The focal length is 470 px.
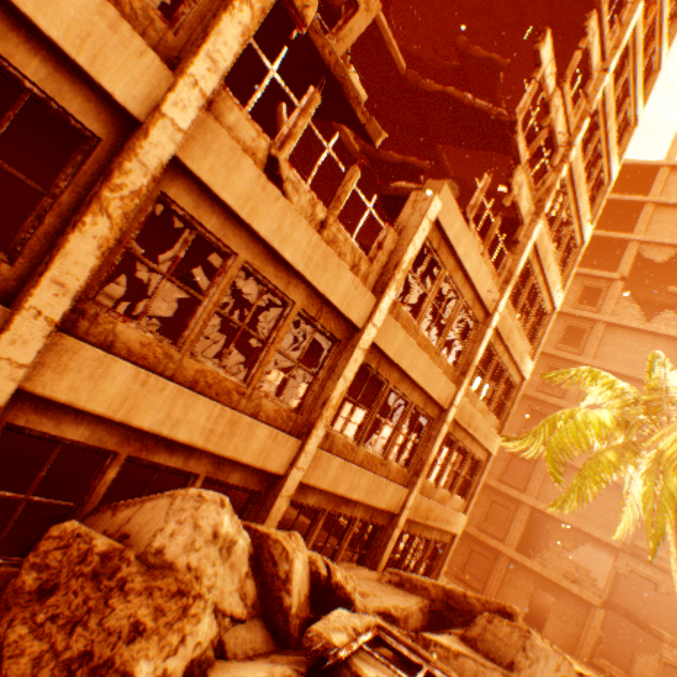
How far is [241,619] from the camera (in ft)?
18.8

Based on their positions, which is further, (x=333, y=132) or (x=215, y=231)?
(x=333, y=132)

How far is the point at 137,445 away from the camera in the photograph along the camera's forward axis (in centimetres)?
617

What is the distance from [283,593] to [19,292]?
15.9 feet

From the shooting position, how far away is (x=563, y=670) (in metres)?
6.78

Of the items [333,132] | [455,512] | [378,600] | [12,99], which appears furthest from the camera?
[455,512]

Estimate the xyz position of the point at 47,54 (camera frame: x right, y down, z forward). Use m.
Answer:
(-2.69, -2.63, 4.43)

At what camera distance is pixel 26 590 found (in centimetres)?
435

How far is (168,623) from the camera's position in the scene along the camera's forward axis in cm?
421

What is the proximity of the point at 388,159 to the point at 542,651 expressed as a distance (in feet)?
42.9

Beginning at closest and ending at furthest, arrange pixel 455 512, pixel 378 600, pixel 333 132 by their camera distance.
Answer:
pixel 378 600
pixel 333 132
pixel 455 512

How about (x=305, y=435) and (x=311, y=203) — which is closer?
(x=311, y=203)

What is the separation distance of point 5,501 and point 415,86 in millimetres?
15617

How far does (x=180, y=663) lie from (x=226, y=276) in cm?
440

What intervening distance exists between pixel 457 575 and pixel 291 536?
24.5 metres

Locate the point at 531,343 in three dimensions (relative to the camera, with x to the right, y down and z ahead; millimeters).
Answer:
(7178, 189, 17055)

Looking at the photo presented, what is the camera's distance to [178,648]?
4.20m

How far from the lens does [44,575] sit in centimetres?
446

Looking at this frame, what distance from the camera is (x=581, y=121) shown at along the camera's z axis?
47.3 feet

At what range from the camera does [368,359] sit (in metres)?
9.49

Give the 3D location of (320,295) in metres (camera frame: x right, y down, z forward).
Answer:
(-0.30, -0.73, 7.93)

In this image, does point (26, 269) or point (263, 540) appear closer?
point (26, 269)

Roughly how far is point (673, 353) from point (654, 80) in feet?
49.7
